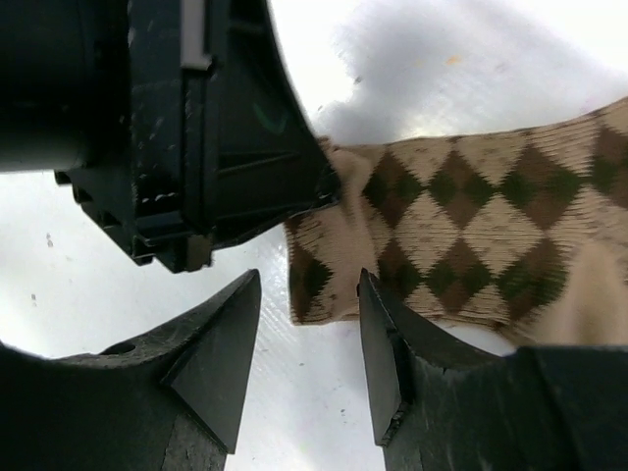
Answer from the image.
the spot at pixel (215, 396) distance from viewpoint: 8.9 centimeters
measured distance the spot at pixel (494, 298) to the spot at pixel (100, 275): 22.4 centimeters
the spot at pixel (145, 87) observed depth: 7.5 centimeters
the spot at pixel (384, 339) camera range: 8.6 centimeters
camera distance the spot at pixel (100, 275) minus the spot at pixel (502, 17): 7.3 centimeters
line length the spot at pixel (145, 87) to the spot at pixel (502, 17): 15.8 centimeters
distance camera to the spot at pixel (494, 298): 15.6 centimeters
